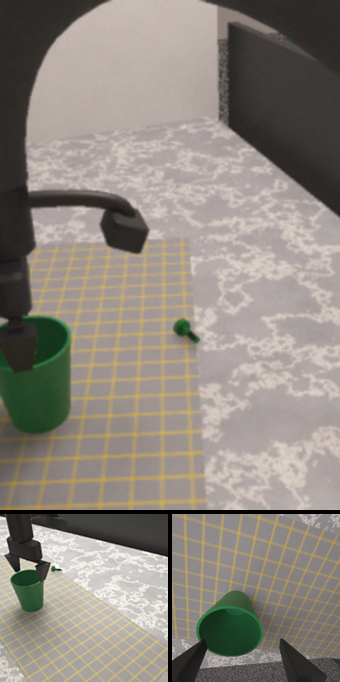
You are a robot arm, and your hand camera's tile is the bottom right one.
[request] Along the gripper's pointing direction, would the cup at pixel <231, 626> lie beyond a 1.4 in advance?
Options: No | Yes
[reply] Yes
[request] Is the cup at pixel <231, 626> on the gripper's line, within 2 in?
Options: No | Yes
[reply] Yes
